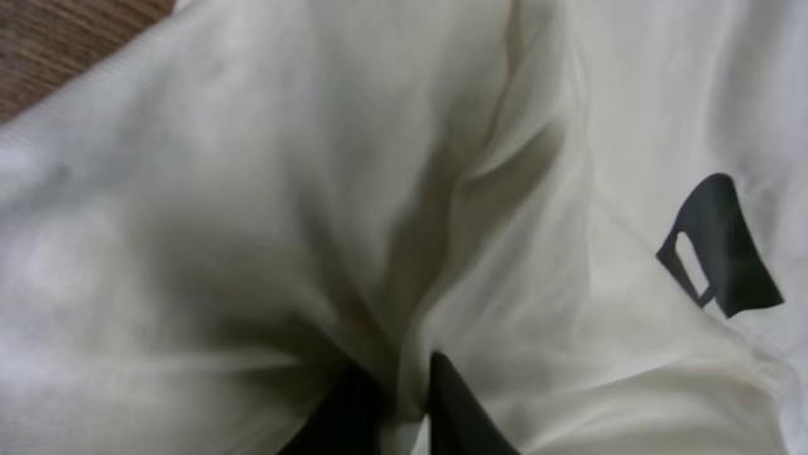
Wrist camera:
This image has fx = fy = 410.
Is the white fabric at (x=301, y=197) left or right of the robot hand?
Left.
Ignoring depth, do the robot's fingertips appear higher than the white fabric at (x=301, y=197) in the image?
No.
